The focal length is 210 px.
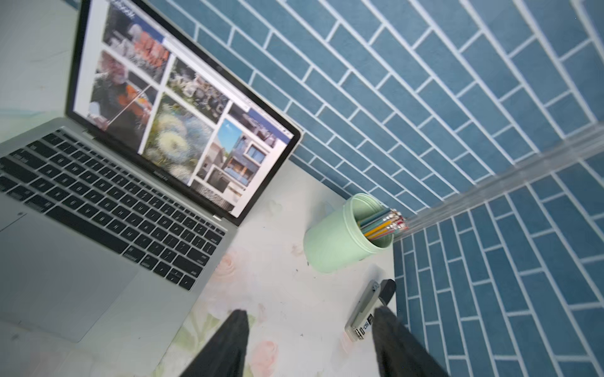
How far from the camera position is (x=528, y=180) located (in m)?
0.47

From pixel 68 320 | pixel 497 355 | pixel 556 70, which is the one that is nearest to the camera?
pixel 68 320

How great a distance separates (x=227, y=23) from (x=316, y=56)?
18.4 centimetres

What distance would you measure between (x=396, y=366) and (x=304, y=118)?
0.50 metres

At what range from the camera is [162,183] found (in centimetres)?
36.5

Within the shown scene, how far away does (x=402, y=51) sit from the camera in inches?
15.02

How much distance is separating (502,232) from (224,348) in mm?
623

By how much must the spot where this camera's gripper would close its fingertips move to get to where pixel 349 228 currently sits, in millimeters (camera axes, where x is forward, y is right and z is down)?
(277, 77, 3)

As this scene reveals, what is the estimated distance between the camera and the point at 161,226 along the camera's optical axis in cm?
33.3

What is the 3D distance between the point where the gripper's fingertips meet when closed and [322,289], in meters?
0.39

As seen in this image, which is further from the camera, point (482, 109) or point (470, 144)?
point (470, 144)

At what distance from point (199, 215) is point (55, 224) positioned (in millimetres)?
168

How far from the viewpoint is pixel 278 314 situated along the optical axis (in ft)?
1.24

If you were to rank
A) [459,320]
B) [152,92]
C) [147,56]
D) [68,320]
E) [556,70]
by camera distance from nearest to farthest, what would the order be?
[68,320] < [147,56] < [152,92] < [556,70] < [459,320]

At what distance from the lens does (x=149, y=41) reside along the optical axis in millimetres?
273

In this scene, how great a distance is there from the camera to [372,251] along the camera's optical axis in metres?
0.38

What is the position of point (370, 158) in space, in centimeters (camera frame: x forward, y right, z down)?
(55.2, 17.1, -9.0)

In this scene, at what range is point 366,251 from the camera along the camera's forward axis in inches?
14.82

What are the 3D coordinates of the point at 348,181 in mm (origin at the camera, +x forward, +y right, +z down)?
(621, 126, -38)

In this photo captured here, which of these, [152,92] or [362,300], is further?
[362,300]

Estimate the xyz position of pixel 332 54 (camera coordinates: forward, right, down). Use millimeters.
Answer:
(406, 53, -252)

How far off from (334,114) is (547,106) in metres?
0.40

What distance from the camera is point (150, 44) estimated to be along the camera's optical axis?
0.901ft

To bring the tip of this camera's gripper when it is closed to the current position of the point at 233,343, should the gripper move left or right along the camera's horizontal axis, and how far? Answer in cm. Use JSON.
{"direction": "left", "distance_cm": 2.8}

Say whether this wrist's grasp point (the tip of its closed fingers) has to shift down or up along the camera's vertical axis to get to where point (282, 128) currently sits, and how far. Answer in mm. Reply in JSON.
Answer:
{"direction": "up", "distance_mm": 143}

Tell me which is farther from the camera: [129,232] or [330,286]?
[330,286]

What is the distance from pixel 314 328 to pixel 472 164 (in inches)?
19.86
